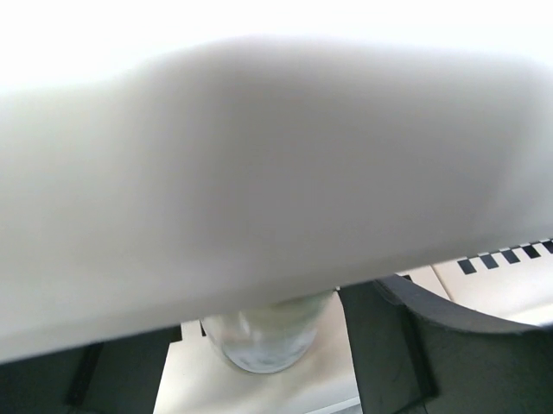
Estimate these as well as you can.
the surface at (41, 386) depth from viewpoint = 2.5 in
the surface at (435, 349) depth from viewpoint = 2.4 in
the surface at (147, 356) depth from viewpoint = 4.2 in
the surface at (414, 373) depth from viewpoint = 2.7 in
